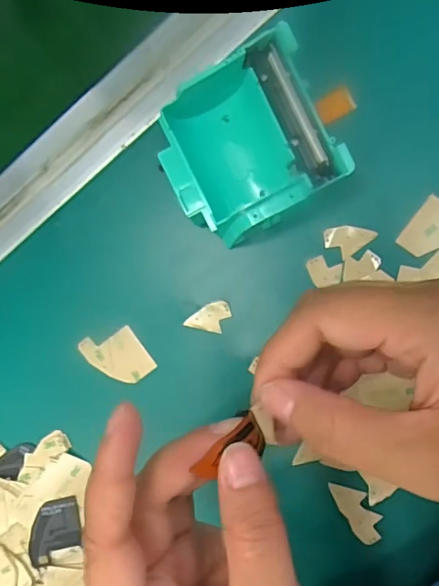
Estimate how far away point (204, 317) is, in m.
0.278
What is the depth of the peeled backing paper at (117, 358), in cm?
29.0
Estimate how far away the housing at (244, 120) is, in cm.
25.4
